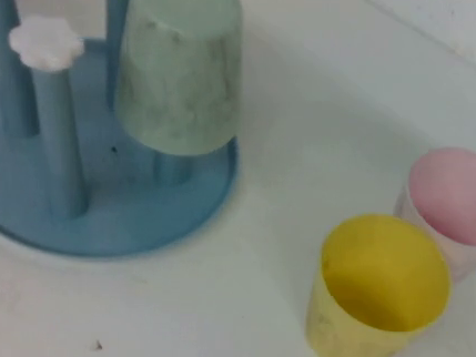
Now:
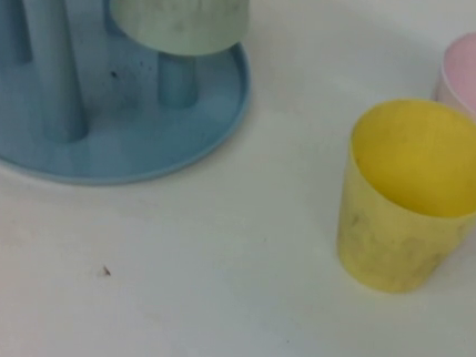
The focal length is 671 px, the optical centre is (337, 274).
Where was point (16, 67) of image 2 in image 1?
[24, 140]
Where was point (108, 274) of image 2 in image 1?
[100, 348]
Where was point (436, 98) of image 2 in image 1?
[399, 210]
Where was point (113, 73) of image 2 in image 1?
[113, 149]
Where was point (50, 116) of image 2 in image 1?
[55, 197]
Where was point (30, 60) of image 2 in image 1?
[37, 135]
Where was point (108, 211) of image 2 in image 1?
[103, 285]
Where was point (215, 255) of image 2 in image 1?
[197, 331]
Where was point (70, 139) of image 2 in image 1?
[71, 215]
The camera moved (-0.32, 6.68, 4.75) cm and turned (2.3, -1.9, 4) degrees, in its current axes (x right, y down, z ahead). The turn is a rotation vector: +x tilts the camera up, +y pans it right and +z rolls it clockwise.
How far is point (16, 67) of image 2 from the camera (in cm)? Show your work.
In image 1: (24, 140)
Lens distortion: small
With the camera's turn undone = (24, 140) rotated by (-2.3, 1.9, -4) degrees = (45, 190)
Parallax in y = 190 - 67 = 123 px
Pixels from centre = 190 - 274 = -84 px
Depth = (focal length * move down - pixels from centre * move ahead) / parallax = (671 * 6.68 - (-84) * 4.75) / 123 = (4482.28 - (-399)) / 123 = 4881.28 / 123 = 39.7 cm
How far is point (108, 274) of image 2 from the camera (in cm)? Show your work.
In image 1: (100, 348)
Lens distortion: small
With the camera's turn undone = (100, 348) rotated by (-2.3, 1.9, -4) degrees = (130, 390)
Parallax in y = 390 - 274 = 116 px
Pixels from centre = 390 - 274 = 116 px
Depth = (focal length * move down - pixels from centre * move ahead) / parallax = (671 * 6.68 - 116 * 4.75) / 116 = (4482.28 - 551) / 116 = 3931.28 / 116 = 33.9 cm
